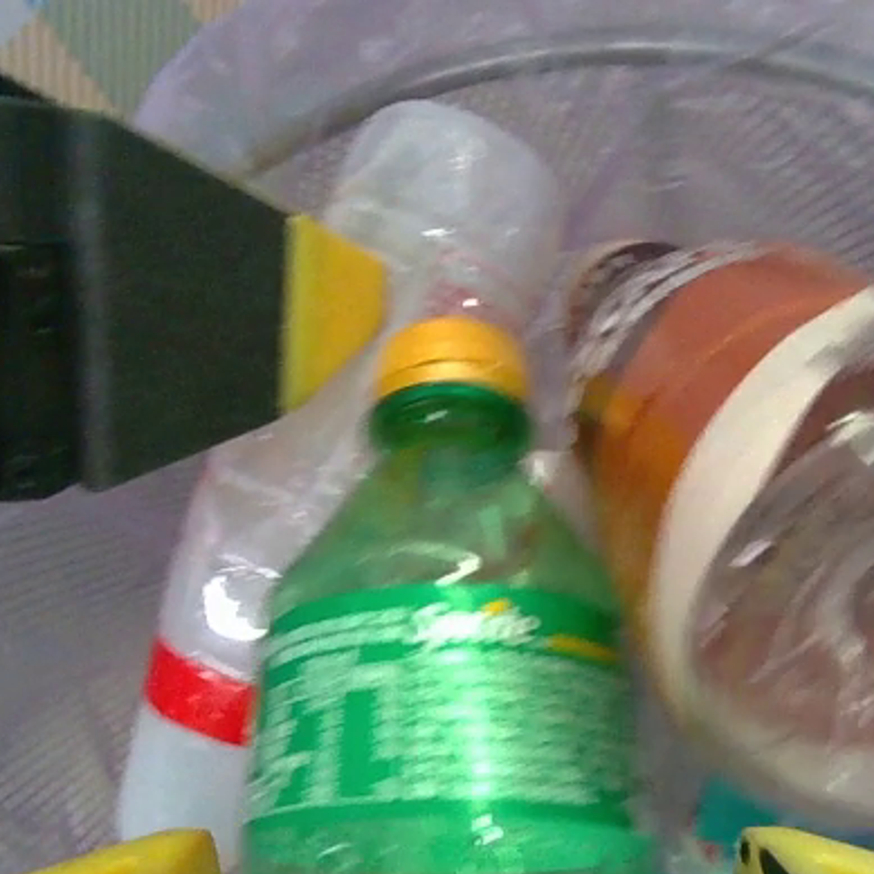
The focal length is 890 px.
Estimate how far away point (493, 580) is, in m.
0.13
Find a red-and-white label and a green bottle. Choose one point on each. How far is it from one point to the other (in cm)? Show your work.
Red-and-white label: pixel (210, 702), depth ≈ 18.6 cm
Green bottle: pixel (450, 863), depth ≈ 10.5 cm
Gap in the image plane ≈ 5.2 cm
Depth gap = 18.6 - 10.5 = 8.1 cm
Total distance = √(gap in the image plane² + depth gap²) = √(5.2² + 8.1²) = 9.6 cm
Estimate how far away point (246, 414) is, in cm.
16.1
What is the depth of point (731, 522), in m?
0.10
